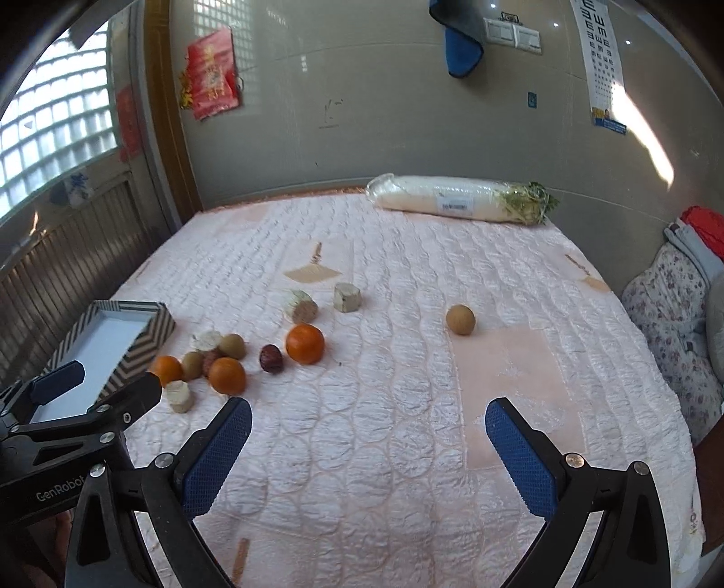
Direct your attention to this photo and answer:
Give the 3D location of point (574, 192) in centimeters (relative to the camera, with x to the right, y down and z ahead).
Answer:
(67.4, -41.2, 62.7)

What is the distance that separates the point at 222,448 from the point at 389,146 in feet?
2.51

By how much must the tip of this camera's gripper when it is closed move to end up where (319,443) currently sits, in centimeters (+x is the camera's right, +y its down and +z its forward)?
(-3.3, 5.1, 5.5)

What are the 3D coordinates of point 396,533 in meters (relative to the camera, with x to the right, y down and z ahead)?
(0.020, 0.129, 0.132)

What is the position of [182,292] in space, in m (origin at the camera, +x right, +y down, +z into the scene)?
(-0.267, -0.041, 0.347)

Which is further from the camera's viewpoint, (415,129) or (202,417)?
(415,129)

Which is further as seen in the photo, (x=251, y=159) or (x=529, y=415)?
(x=251, y=159)

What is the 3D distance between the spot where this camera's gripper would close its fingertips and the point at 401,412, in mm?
80

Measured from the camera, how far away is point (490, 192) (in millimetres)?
385

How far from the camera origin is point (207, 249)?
444mm

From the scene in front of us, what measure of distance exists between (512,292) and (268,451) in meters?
0.29

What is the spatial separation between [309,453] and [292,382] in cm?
6.7

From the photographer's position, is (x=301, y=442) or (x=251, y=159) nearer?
(x=301, y=442)

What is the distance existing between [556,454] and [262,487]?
177 millimetres

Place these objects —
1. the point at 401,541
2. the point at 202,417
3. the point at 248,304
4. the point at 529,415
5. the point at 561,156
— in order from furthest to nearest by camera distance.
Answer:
the point at 561,156
the point at 248,304
the point at 202,417
the point at 529,415
the point at 401,541

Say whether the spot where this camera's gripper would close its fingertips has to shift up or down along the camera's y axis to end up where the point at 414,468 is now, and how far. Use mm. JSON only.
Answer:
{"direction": "down", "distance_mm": 62}

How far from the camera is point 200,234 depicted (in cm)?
51.1

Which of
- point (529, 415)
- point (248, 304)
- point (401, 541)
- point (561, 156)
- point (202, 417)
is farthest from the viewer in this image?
point (561, 156)

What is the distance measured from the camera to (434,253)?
362 mm

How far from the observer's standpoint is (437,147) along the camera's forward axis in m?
0.62

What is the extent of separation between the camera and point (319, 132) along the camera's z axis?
0.62 metres

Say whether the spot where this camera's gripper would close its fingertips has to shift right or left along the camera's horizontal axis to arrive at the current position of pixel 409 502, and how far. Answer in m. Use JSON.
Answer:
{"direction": "right", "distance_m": 0.028}

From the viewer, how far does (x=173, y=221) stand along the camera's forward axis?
68.0 centimetres

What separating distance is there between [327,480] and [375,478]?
0.104ft

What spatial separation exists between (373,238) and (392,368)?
23.9 cm

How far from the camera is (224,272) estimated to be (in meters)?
0.37

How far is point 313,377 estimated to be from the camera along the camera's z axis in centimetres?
22.8
